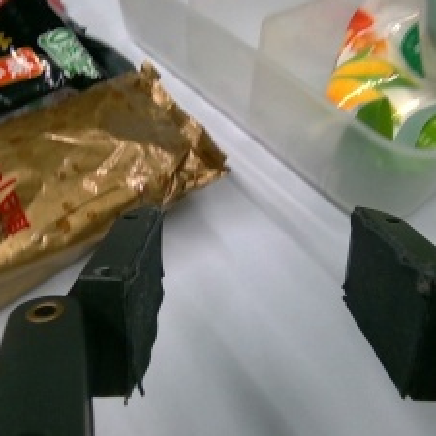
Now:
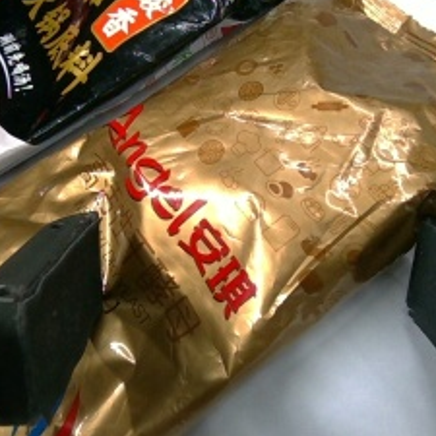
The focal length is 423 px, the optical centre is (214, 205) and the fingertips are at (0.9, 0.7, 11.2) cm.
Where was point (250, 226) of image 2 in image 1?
[34, 192]
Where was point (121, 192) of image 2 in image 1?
out of view
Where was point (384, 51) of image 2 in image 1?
[151, 116]
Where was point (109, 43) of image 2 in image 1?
out of view
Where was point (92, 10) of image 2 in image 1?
out of view
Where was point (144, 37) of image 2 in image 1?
[6, 89]
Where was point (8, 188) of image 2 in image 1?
out of view
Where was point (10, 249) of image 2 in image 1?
out of view
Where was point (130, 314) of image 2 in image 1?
out of view
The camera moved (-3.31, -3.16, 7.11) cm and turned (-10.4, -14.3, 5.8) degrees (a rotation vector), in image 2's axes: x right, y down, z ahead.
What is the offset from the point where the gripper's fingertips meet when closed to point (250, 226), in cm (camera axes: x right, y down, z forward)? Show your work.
Same point in image 1: (34, 192)
Lens distortion: small
Corrected for the turn = (34, 192) rotated by (10.4, 14.3, -5.8) degrees = (143, 130)
Parallax in x = 143 - 250 = -107 px
Pixels from centre = 143 - 214 = -71 px
Depth = (focal length · move right - pixels from centre · move ahead) / parallax = (423 · (-3.31) - (-71) · 7.11) / (-107) = (-1400.13 - (-504.81)) / (-107) = -895.32 / (-107) = 8.4 cm
Right of the camera = (x - centre x) · depth / focal length = (250 - 214) · 8.4 / 423 = 0.7 cm
Down from the camera = (y - centre y) · depth / focal length = (226 - 205) · 8.4 / 423 = 0.4 cm
Offset = (right, down, depth) - fingertips = (0.7, 0.4, 8.4) - (0.9, 0.7, 11.2) = (-0.2, -0.3, -2.8) cm
Between the fingers? maybe
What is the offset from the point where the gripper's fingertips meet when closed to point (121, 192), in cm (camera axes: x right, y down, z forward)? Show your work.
Same point in image 1: out of view, so can't triangulate
Estimated depth ≈ 10.5 cm
Right of the camera = (x - centre x) · depth / focal length = (121 - 214) · 10.5 / 423 = -2.3 cm
Down from the camera = (y - centre y) · depth / focal length = (192 - 205) · 10.5 / 423 = -0.3 cm
Offset = (right, down, depth) - fingertips = (-2.3, -0.3, 10.5) - (0.9, 0.7, 11.2) = (-3.2, -1.0, -0.7) cm
Between the fingers? maybe
